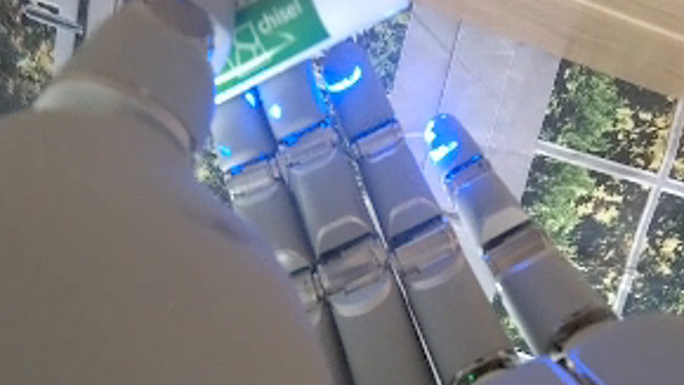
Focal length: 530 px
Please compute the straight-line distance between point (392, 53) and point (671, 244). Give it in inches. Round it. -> I get 13 in.
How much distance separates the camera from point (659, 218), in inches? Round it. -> I'd say 20 in.
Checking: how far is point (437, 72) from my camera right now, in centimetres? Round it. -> The camera is 53 cm from point (437, 72).
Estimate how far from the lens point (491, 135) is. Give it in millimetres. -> It's 525 mm away.
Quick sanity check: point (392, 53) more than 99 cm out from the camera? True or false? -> False.
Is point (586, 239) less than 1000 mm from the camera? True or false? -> True.
